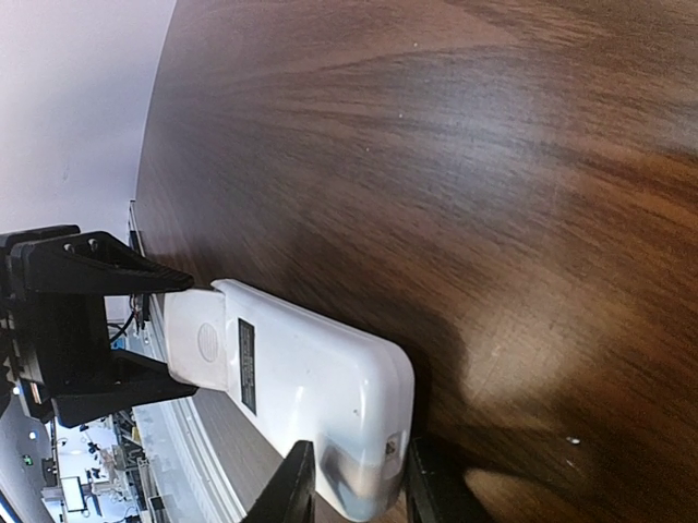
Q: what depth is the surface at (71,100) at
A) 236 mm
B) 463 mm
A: B) 463 mm
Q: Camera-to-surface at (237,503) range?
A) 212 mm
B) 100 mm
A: A) 212 mm
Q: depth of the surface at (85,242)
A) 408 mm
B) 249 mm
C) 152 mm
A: C) 152 mm
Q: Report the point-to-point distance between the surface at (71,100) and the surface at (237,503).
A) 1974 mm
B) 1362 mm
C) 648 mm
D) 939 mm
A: C) 648 mm
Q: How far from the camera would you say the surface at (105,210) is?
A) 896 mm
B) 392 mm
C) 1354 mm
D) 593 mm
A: D) 593 mm
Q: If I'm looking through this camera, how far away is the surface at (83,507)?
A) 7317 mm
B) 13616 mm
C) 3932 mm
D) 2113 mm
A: D) 2113 mm
